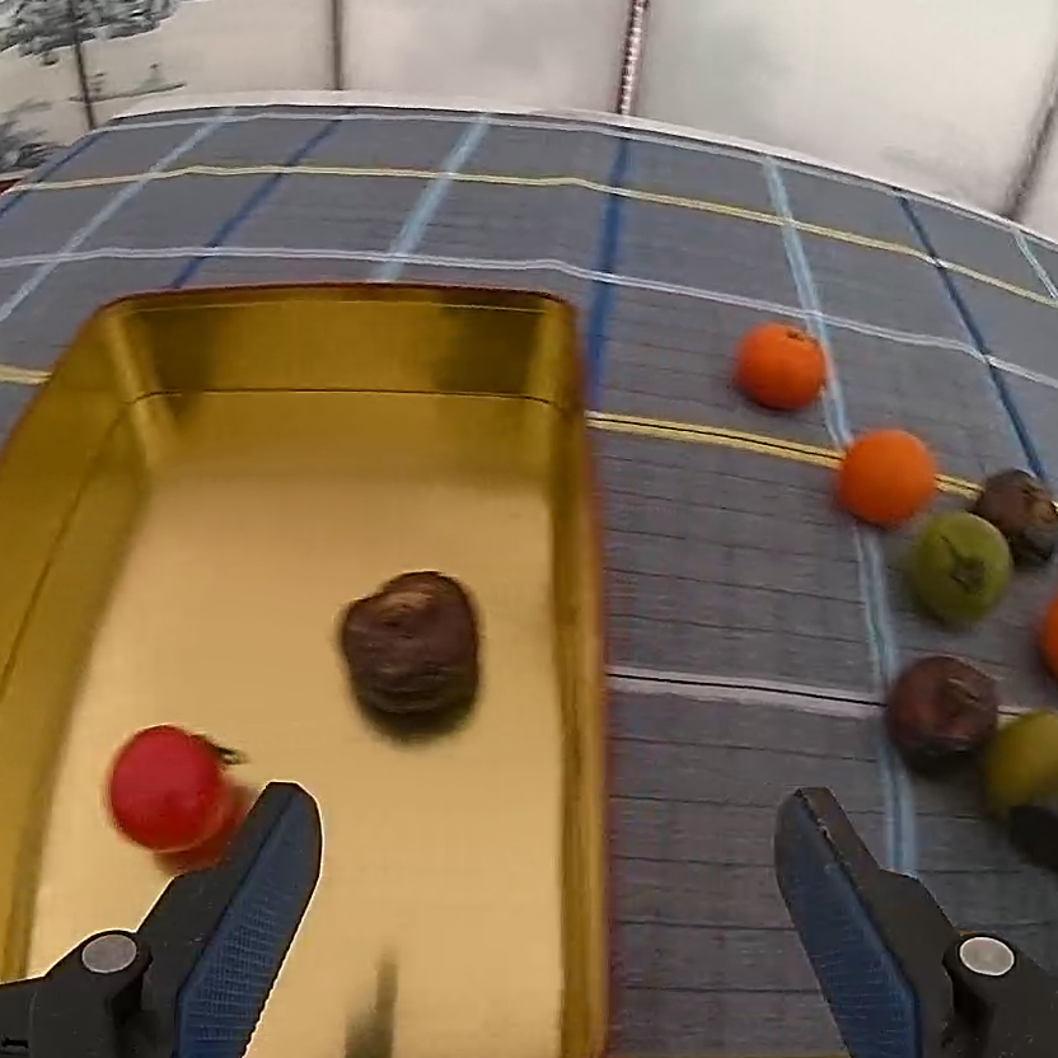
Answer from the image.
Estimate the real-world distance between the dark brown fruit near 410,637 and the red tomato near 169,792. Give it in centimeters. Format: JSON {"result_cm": 7.2}
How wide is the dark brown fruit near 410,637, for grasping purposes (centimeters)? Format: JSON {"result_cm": 3.6}
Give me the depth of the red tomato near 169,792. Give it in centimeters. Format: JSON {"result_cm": 16.2}
